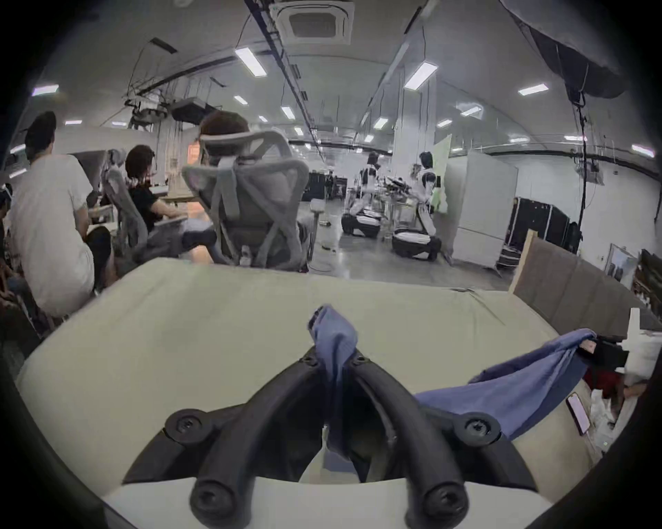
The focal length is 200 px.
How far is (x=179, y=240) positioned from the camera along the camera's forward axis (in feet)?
3.359

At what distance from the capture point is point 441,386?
0.338 m

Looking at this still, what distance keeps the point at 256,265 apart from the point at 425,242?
2300 mm

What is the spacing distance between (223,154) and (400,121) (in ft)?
18.775

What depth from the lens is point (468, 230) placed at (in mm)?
2456

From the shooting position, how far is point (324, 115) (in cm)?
568.2

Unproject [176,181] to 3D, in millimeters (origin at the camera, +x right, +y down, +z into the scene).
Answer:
(-1407, -760, 1306)

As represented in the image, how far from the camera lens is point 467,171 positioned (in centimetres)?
215.1

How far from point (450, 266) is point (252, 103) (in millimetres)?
7352

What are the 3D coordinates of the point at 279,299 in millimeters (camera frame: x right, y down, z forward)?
(-165, 109, 600)

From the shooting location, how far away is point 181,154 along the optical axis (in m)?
4.644

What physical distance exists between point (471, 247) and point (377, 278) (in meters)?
1.829

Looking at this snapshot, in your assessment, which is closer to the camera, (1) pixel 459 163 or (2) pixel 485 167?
(2) pixel 485 167

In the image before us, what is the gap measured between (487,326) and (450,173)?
3166mm

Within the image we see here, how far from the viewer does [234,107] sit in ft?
15.271

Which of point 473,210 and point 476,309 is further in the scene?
point 473,210

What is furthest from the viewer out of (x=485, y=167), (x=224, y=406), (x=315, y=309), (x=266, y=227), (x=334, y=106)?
(x=334, y=106)

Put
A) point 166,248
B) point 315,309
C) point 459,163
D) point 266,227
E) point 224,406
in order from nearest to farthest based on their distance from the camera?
point 224,406
point 315,309
point 266,227
point 166,248
point 459,163

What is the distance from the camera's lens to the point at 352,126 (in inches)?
230.72

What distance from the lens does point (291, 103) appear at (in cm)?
506.5

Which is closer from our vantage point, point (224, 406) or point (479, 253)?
point (224, 406)

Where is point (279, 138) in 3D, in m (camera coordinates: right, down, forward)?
(-0.174, -0.425, 0.554)

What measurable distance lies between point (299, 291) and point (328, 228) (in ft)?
10.394
